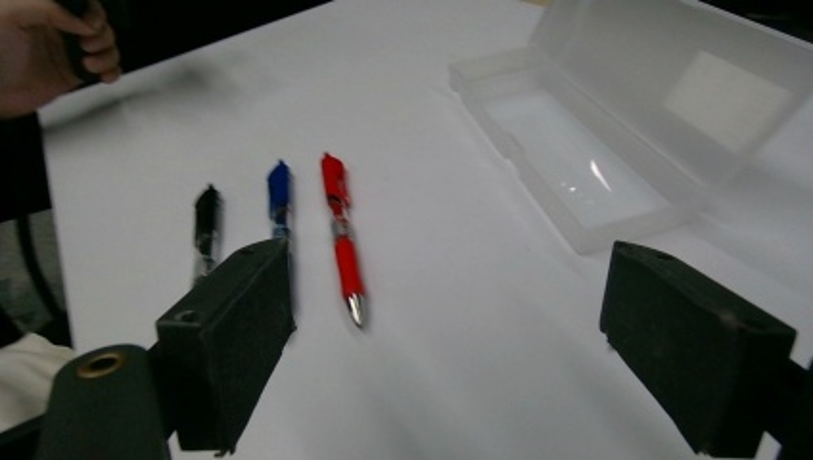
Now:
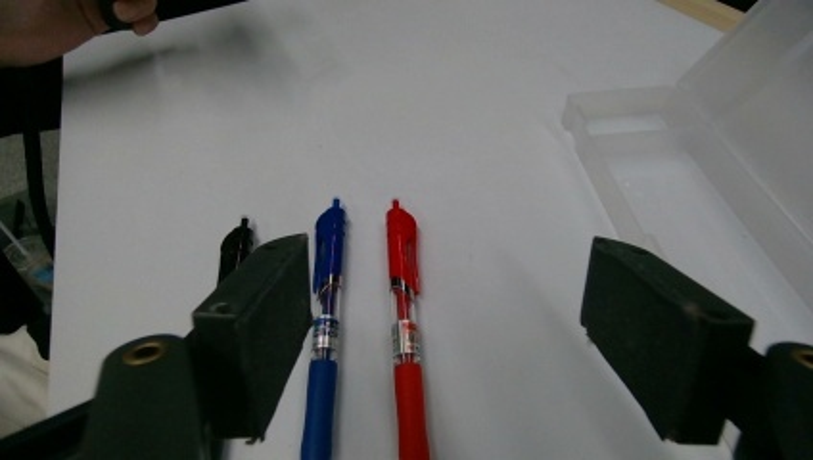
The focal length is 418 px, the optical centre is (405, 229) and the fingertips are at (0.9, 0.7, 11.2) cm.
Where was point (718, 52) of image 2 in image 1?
[547, 18]
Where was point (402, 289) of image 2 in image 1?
[336, 201]
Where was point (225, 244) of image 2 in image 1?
[199, 202]
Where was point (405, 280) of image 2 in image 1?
[337, 195]
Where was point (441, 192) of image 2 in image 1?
[361, 144]
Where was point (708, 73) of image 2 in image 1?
[544, 32]
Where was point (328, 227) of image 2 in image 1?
[277, 179]
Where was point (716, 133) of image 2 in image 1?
[558, 70]
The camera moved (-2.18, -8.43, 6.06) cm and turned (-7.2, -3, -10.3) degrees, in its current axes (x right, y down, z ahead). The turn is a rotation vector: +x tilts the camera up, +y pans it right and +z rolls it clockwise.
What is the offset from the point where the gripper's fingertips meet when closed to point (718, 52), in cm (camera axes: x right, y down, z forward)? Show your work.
Match in image 1: (547, 18)
Lens distortion: small
Without the rotation = (547, 18) rotated by (7.2, 3, 10.3) degrees = (627, -24)
Parallax in x = 627 - 718 = -91 px
Pixels from centre = 627 - 405 = 222 px
Depth = (focal length · move right - pixels from centre · move ahead) / parallax = (418 · (-2.18) - 222 · 6.06) / (-91) = (-911.24 - 1345.32) / (-91) = -2256.56 / (-91) = 24.8 cm
Right of the camera ≈ 18.7 cm
Down from the camera ≈ -10.6 cm
From the fingertips = (right, down, depth) - fingertips = (18.7, -10.6, 24.8) - (0.9, 0.7, 11.2) = (17.8, -11.3, 13.6) cm
Would the fingertips close on that exact spot? no
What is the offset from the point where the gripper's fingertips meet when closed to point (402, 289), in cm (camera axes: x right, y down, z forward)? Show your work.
Match in image 1: (336, 201)
Lens distortion: small
Without the rotation = (336, 201) rotated by (7.2, 3, 10.3) degrees = (368, 138)
Parallax in y = 138 - 289 = -151 px
Pixels from centre = 138 - 229 = -91 px
Depth = (focal length · move down - pixels from centre · move ahead) / parallax = (418 · (-8.43) - (-91) · 6.06) / (-151) = (-3523.74 - (-551.46)) / (-151) = -2972.28 / (-151) = 19.7 cm
Right of the camera = (x - centre x) · depth / focal length = (402 - 405) · 19.7 / 418 = -0.1 cm
Down from the camera = (y - centre y) · depth / focal length = (289 - 229) · 19.7 / 418 = 2.8 cm
From the fingertips = (right, down, depth) - fingertips = (-0.1, 2.8, 19.7) - (0.9, 0.7, 11.2) = (-1.0, 2.1, 8.5) cm
Would the fingertips close on that exact spot? no
